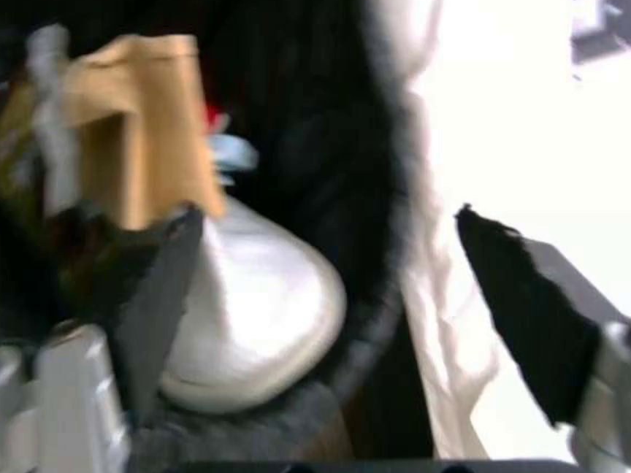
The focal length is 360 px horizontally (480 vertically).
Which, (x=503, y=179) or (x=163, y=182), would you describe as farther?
(x=503, y=179)

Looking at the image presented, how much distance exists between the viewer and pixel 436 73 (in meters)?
0.373

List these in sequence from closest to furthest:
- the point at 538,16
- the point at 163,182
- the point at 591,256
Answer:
the point at 163,182 < the point at 538,16 < the point at 591,256

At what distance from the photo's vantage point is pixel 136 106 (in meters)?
0.167

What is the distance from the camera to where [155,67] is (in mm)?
162

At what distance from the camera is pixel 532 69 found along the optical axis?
1.147 feet

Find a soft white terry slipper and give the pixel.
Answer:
(259, 316)

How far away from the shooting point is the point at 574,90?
35.8cm

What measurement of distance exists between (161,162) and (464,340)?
0.427 meters

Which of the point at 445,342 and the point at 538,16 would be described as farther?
the point at 445,342

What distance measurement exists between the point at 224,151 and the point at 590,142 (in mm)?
380

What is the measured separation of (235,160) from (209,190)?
0.142 m

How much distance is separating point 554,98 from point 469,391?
29.2cm

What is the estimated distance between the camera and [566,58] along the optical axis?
34.5 centimetres

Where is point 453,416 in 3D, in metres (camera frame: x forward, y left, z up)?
(0.515, -0.196, -0.192)

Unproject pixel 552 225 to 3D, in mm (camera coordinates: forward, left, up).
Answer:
(405, -266, 10)

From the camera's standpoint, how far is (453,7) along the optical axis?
34.1 cm

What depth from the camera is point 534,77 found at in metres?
0.352
